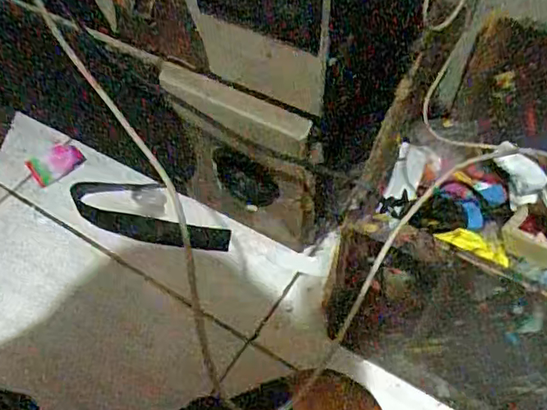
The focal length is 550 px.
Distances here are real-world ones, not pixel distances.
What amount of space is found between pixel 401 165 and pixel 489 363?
0.330m

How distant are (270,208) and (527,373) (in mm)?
325

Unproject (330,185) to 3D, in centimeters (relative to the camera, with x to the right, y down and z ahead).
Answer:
(6.3, -2.1, 60.0)

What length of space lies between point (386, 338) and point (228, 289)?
0.210 metres

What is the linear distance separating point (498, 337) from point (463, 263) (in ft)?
0.310

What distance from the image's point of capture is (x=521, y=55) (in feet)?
1.952

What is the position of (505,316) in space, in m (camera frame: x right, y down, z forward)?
(0.186, 0.089, 0.438)

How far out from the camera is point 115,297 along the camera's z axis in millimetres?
679

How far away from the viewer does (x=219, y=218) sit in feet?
2.456

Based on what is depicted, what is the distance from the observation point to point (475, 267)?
0.417 m

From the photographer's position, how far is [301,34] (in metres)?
0.403

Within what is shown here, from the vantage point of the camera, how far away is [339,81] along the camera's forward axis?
0.490m

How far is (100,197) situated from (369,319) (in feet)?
1.390

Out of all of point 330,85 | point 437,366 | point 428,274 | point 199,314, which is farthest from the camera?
point 199,314

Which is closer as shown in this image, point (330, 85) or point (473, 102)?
point (330, 85)

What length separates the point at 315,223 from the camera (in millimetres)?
665

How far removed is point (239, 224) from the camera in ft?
2.367

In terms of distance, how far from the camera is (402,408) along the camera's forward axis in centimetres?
57.8

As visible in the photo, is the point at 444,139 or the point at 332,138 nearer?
the point at 332,138

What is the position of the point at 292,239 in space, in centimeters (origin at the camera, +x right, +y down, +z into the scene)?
(2.5, 4.4, 69.9)

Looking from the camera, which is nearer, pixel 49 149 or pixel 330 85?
pixel 330 85

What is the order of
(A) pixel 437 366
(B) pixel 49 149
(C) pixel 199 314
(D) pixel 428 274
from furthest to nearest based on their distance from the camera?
(B) pixel 49 149 > (C) pixel 199 314 > (A) pixel 437 366 > (D) pixel 428 274

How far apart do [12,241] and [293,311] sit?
41.2 cm
